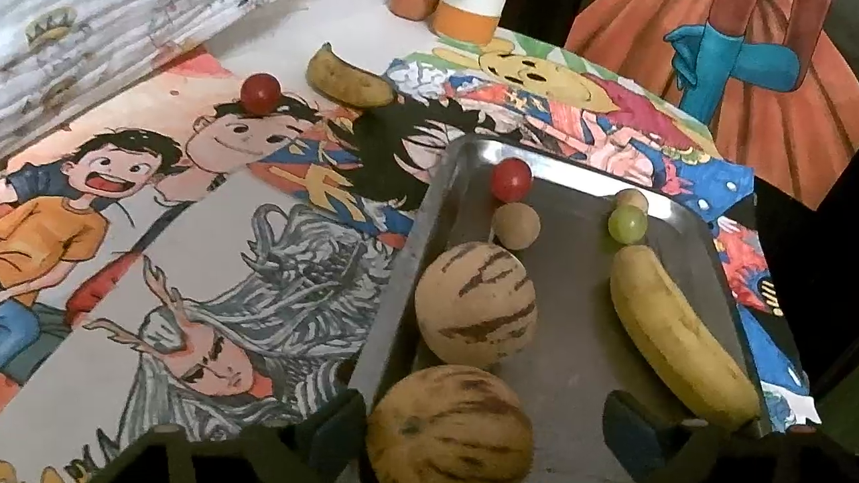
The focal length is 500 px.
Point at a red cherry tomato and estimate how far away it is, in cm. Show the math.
Location: (511, 177)
Edges: (491, 180), (532, 180)
Apparent size = 532 − 491 = 41 px
True size ≈ 2.7 cm
Distance = focal length × true size / apparent size = 500 × 2.7 / 41 = 32.9 cm
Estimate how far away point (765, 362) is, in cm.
28.0
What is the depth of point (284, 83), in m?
0.36
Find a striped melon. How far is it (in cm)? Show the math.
Location: (478, 317)
Edges: (421, 333), (528, 276)
Apparent size = √((528 − 421)² + (333 − 276)²) = 121 px
True size ≈ 4.8 cm
Distance = focal length × true size / apparent size = 500 × 4.8 / 121 = 19.8 cm
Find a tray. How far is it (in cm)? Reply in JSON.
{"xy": [581, 353], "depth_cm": 24.3}
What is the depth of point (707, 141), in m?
0.58
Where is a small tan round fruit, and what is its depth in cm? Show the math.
Location: (514, 223)
Edges: (511, 203), (522, 249)
Apparent size = √((522 − 511)² + (249 − 203)²) = 47 px
True size ≈ 2.7 cm
Distance = focal length × true size / apparent size = 500 × 2.7 / 47 = 28.7 cm
